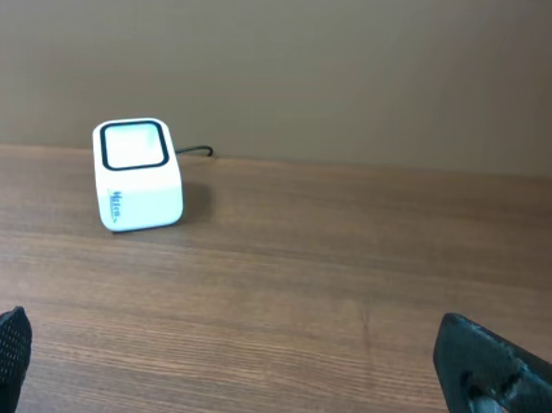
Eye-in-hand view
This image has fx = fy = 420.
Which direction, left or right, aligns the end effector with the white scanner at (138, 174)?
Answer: Left
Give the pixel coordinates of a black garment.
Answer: I can't spot any black garment.
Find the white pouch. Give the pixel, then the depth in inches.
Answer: I can't find the white pouch in this picture.
